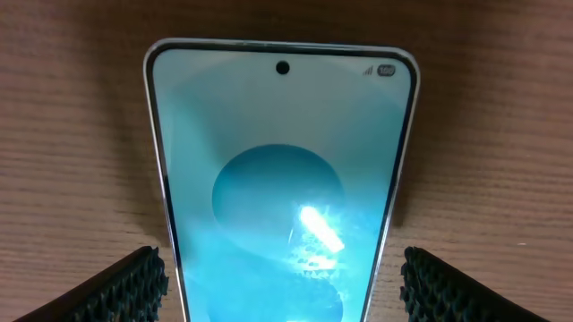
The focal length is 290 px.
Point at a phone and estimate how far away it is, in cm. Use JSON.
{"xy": [281, 115], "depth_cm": 8.0}
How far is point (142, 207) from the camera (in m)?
0.098
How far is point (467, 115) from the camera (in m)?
0.088
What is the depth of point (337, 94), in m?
0.079
